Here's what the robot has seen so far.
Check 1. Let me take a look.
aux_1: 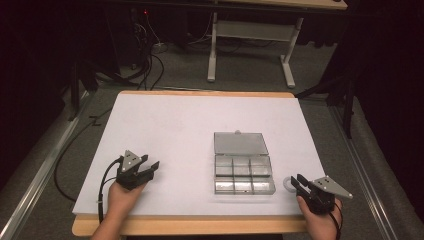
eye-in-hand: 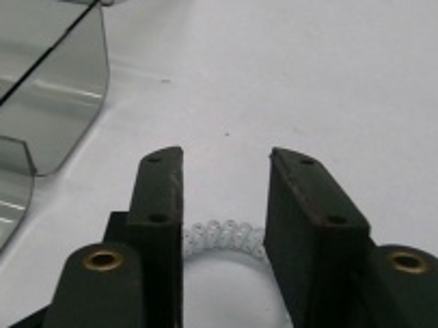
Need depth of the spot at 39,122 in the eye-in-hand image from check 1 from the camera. 14.8 cm.
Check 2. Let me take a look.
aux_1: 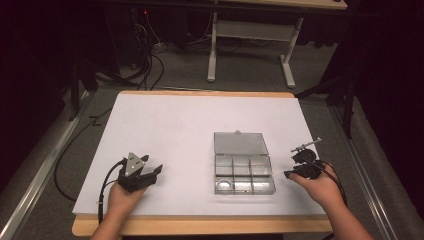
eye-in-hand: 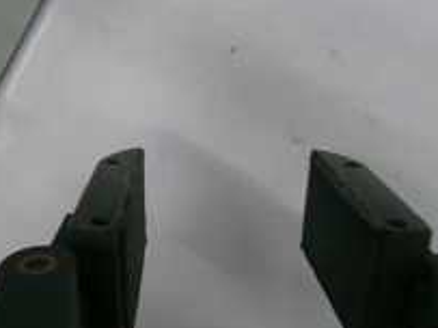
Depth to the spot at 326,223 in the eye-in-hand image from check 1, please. 7.5 cm.
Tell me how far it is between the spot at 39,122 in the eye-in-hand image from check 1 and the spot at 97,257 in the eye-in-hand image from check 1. 9.2 cm.
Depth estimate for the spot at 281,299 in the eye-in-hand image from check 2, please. 12.8 cm.
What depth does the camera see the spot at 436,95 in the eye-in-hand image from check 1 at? 21.0 cm.
